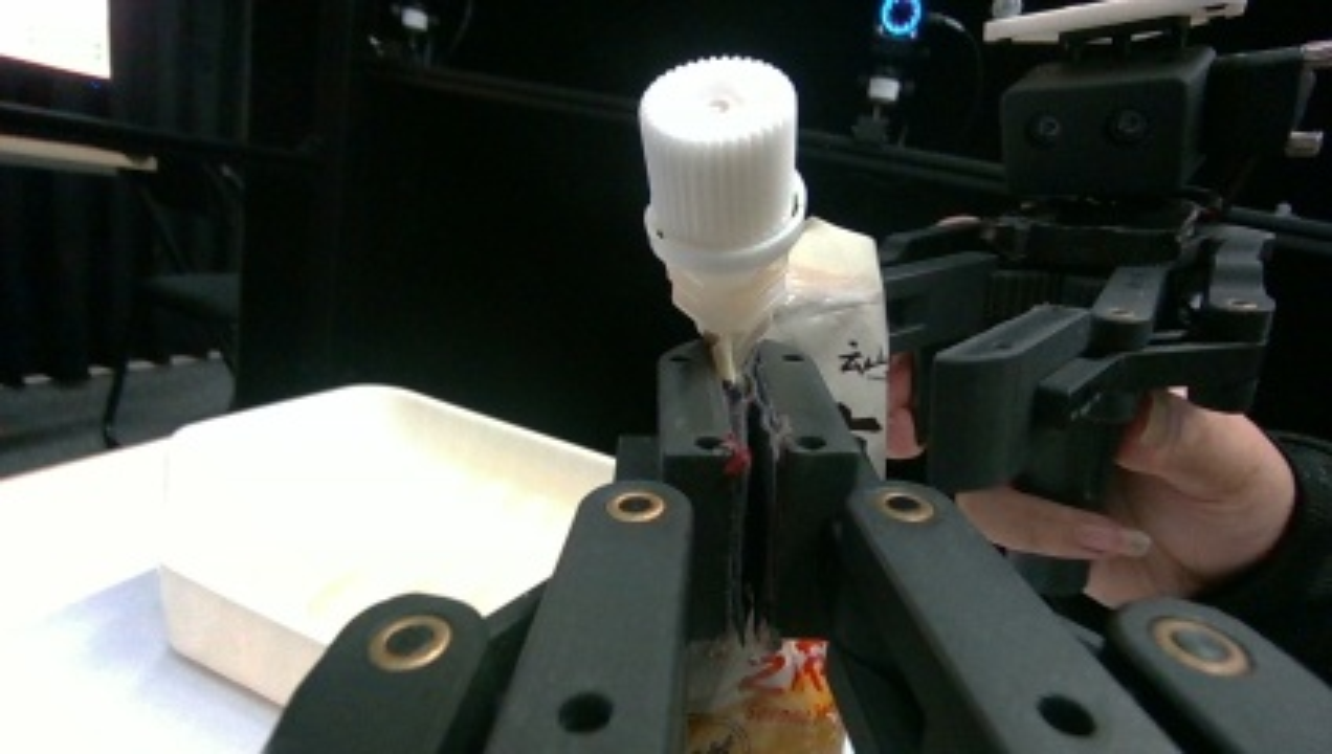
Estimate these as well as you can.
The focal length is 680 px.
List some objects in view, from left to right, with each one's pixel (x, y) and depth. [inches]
white plastic tray: [284, 523], 11.5 in
orange snack package: [768, 695], 4.4 in
white plastic bag: [834, 309], 5.4 in

